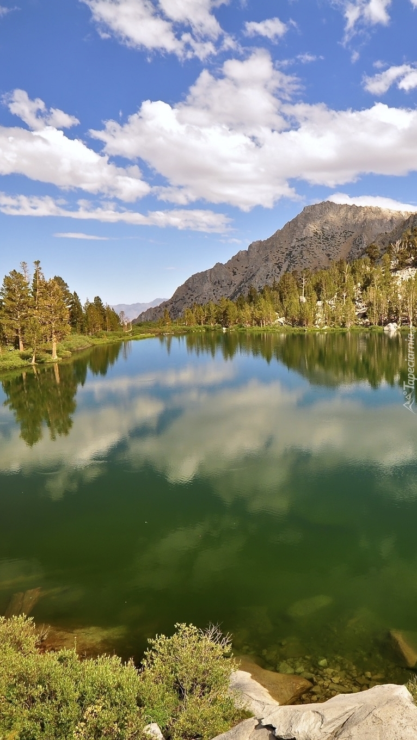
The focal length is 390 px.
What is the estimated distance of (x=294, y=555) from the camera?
1677 cm

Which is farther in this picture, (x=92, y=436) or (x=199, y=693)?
(x=92, y=436)

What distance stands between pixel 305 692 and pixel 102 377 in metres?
57.7

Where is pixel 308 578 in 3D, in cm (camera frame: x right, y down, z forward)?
(395, 825, 1533)

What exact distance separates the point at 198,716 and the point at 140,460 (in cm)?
2105

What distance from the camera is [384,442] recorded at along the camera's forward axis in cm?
2962

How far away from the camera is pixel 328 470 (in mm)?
25203

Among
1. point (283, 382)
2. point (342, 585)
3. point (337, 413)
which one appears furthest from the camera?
point (283, 382)

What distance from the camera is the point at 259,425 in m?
34.9

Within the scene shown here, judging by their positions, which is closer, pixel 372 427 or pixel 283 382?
pixel 372 427

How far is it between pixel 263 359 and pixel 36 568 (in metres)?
62.7

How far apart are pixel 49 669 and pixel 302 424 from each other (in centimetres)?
2893

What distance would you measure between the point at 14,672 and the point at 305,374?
54269 mm

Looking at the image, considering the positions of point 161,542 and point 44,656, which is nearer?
point 44,656

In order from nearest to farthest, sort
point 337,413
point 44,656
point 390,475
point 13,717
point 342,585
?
point 13,717 < point 44,656 < point 342,585 < point 390,475 < point 337,413

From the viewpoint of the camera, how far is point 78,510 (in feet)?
72.2

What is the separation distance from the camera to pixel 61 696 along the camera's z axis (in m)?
7.76

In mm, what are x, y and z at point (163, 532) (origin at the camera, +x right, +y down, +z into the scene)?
(-2211, 8001, 19109)

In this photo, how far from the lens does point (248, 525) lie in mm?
19250

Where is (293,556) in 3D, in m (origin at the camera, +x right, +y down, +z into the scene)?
(3.65, 8.04, 16.73)

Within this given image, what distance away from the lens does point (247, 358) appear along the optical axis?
259 ft

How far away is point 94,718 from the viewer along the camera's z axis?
7.28 metres

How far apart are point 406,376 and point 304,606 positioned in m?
47.1
